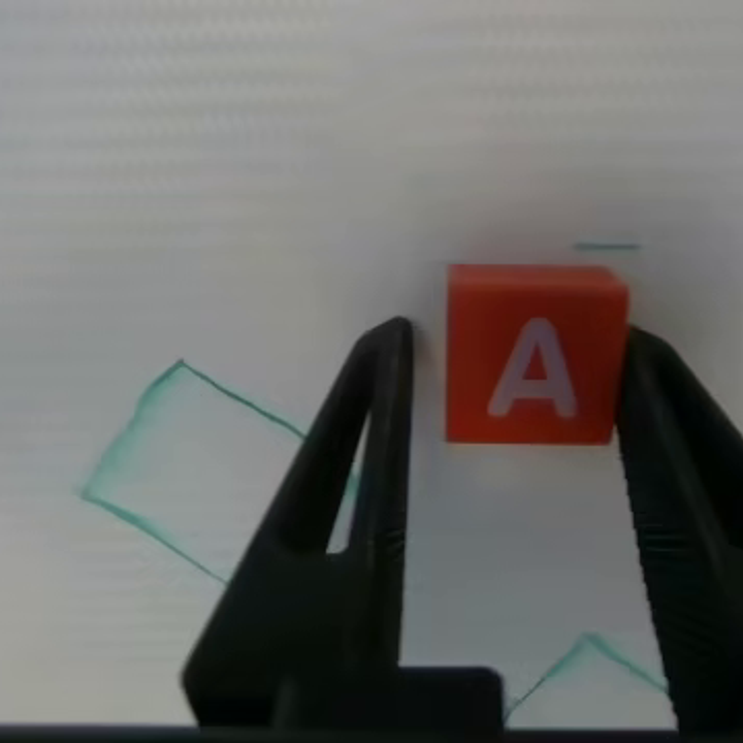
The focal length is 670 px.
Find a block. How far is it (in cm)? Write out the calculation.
Pixel: (535, 316)
Endpoints: (449, 353), (622, 356)
Size in the image = √((622 - 449)² + (356 - 353)²) = 173 px
True size ≈ 2.9 cm
Depth = focal length · true size / size in the image = 670 · 2.9 / 173 = 11.2 cm
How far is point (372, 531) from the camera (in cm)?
8.0
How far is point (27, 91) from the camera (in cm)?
11.0
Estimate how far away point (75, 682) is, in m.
0.156
